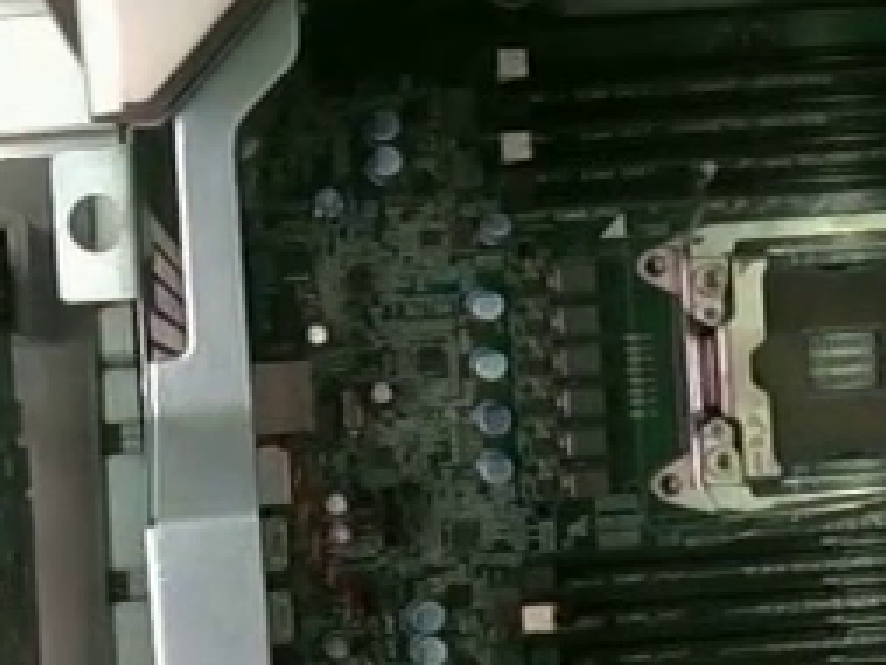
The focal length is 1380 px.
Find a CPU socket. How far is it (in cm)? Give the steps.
Pixel: (849, 330)
Edge pixels: (832, 214), (850, 497)
Apparent span = √((850 - 832)² + (497 - 214)²) = 284 px
Actual span ≈ 7.2 cm
Depth = focal length × actual span / apparent span = 1380 × 7.2 / 284 = 35.0 cm
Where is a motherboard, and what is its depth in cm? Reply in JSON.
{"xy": [824, 446], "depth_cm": 35.0}
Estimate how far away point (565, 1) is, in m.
0.33
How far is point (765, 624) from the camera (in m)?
0.35
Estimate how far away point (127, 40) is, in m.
0.20
